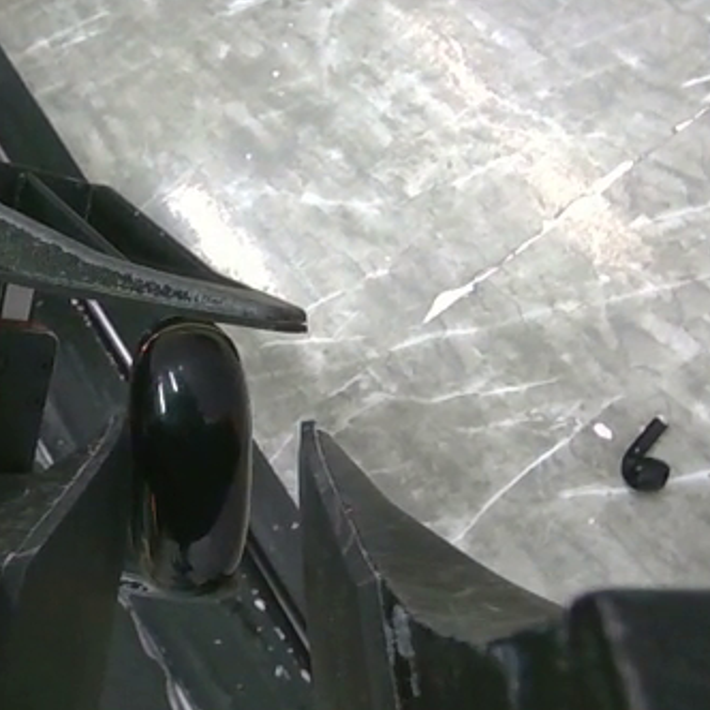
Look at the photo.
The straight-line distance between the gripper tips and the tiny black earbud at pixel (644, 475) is 25.5 centimetres.
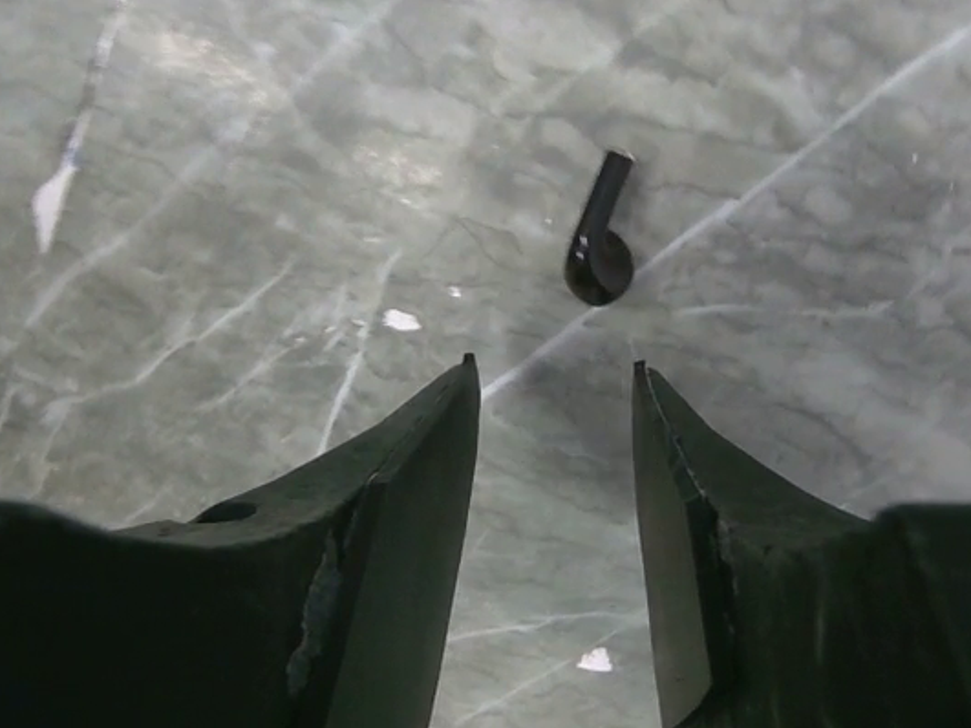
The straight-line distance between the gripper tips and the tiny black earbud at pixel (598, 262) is 2.8 centimetres.
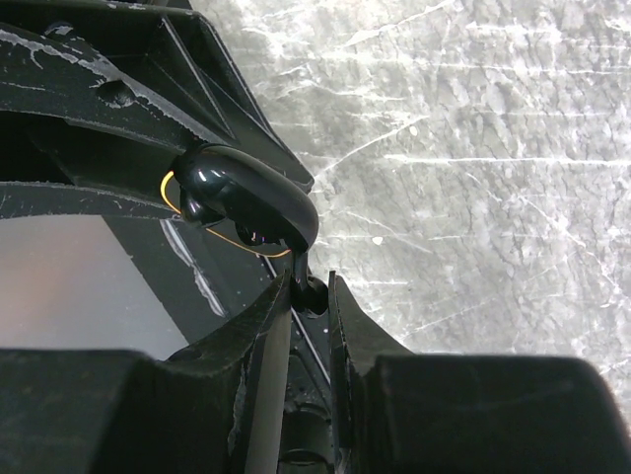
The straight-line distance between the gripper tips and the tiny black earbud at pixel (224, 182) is 5.3 centimetres.
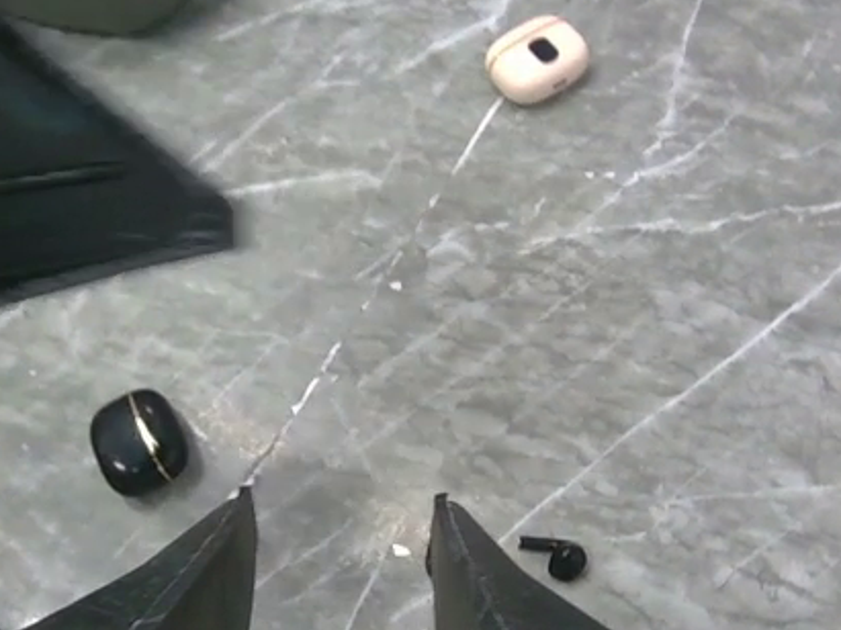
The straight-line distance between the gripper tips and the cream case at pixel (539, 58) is 37.7 centimetres.
